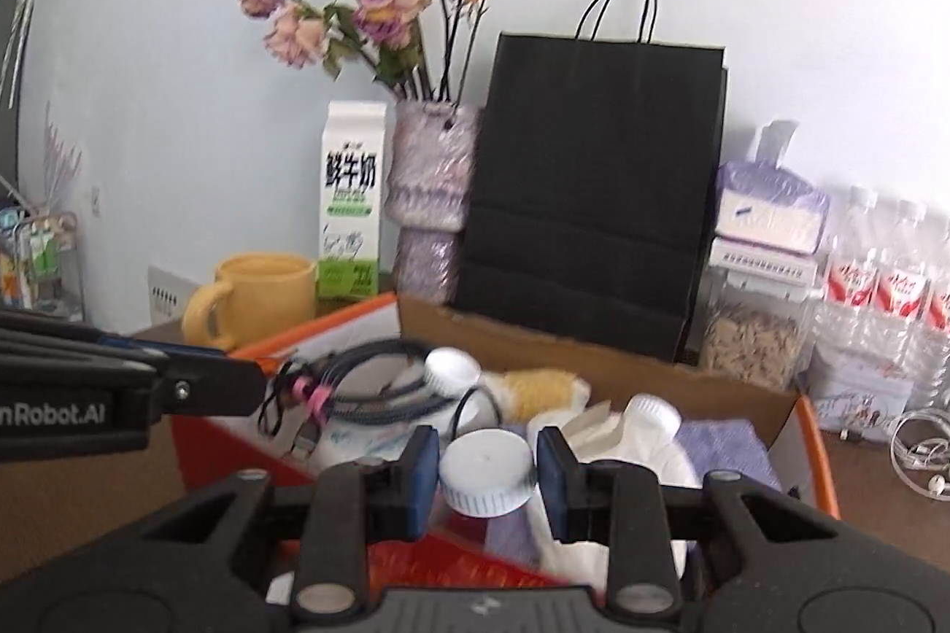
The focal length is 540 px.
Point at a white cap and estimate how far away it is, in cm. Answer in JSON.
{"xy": [452, 372], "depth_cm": 29.1}
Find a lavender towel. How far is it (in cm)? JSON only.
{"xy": [715, 445], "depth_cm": 26.4}
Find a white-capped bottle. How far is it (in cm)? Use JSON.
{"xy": [902, 280], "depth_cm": 44.5}
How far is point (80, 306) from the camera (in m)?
1.47
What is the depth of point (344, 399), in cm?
28.5
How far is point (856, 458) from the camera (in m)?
0.39
